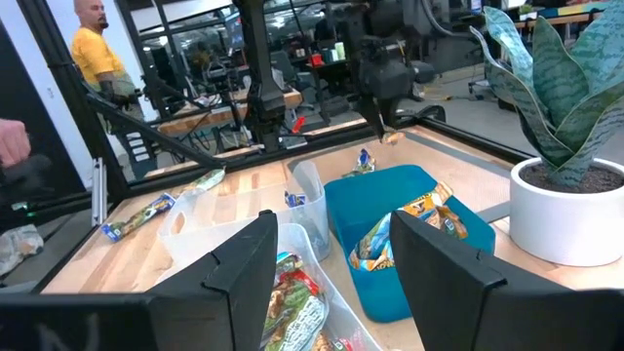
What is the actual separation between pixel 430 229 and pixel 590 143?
0.268 metres

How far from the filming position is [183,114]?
1804mm

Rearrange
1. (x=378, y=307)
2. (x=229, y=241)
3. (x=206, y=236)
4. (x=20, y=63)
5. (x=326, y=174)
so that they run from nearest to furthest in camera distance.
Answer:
(x=229, y=241)
(x=378, y=307)
(x=206, y=236)
(x=326, y=174)
(x=20, y=63)

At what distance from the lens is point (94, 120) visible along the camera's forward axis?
66.0 centimetres

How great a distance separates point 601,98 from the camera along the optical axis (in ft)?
0.805

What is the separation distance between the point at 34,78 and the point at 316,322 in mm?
3985

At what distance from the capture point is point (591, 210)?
0.858ft

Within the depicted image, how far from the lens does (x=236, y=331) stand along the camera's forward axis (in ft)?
0.200

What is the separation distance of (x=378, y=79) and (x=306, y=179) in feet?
0.574

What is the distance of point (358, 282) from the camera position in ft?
0.877

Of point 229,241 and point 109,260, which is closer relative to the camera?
point 229,241

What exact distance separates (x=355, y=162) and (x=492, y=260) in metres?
0.580

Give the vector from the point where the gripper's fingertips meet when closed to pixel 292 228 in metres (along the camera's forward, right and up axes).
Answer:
(0.202, -0.029, -0.033)

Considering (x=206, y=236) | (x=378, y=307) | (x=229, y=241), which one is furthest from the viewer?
(x=206, y=236)

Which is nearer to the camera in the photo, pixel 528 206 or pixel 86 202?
pixel 528 206

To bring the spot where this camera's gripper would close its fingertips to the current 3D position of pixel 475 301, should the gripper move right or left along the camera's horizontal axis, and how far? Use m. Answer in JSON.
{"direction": "right", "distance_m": 0.022}

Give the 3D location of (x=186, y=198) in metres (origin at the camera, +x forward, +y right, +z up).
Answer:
(0.471, -0.184, -0.034)

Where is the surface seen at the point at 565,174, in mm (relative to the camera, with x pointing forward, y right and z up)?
(289, 235, 1)

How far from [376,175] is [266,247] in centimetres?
34.0

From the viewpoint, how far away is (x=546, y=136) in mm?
276

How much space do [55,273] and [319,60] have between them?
371.6 centimetres

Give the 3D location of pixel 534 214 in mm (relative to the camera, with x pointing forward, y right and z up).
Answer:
(294, 210, -37)

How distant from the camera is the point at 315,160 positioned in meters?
0.709

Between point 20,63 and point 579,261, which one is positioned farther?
point 20,63

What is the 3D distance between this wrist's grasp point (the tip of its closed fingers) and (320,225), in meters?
0.255

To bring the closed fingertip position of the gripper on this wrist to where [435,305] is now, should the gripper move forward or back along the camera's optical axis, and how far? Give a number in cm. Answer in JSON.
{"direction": "back", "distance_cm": 3.2}

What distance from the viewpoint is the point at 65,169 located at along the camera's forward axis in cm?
314.5
